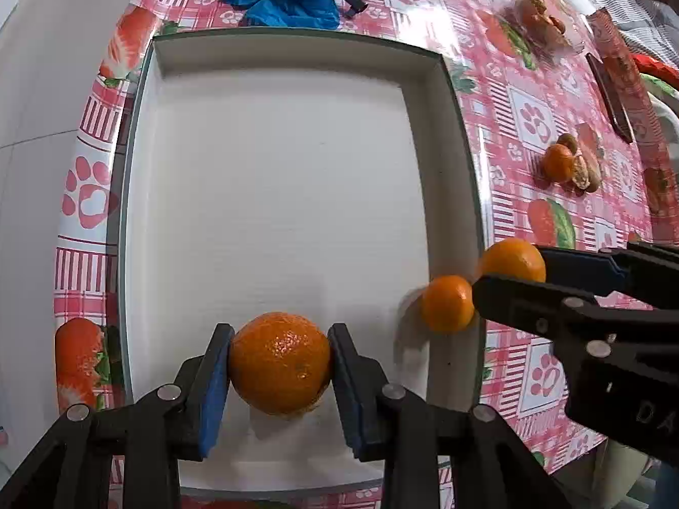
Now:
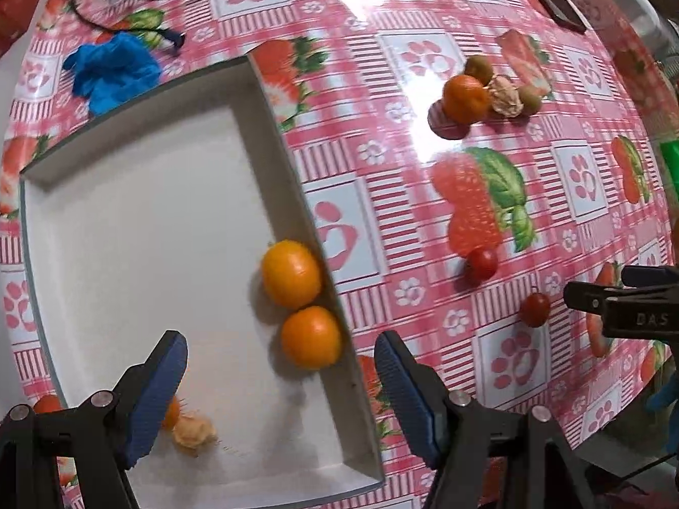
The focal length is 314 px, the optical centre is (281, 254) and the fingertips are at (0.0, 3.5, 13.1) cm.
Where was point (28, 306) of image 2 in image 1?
[95, 195]
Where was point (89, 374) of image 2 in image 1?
[158, 302]
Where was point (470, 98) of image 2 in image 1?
[565, 164]
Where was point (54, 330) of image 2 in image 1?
[133, 235]
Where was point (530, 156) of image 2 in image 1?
[582, 222]
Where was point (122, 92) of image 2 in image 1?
[293, 20]
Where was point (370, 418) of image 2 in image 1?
[471, 399]
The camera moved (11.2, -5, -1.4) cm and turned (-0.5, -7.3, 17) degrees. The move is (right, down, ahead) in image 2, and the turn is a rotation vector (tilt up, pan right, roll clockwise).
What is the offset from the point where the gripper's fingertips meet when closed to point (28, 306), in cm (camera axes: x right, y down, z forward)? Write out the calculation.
Match in image 1: (95, 195)
Lens distortion: too large to triangulate
Estimated depth ≈ 20.0 cm
Right of the camera ≈ -21.5 cm
Down from the camera ≈ 4.4 cm
Offset = (right, down, depth) - fingertips = (-21.5, 4.4, 20.0) - (0.0, 3.5, 13.1) = (-21.5, 0.9, 6.9) cm
Is that point where the fingertips would close? no
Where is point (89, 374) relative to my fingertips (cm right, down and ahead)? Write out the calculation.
Match in image 1: (158, 302)
Lens distortion: too large to triangulate
Estimated depth ≈ 20.3 cm
Right of the camera ≈ -15.3 cm
Down from the camera ≈ 9.5 cm
Offset = (right, down, depth) - fingertips = (-15.3, 9.5, 20.3) - (0.0, 3.5, 13.1) = (-15.3, 6.0, 7.2) cm
Is that point where the fingertips would close? no
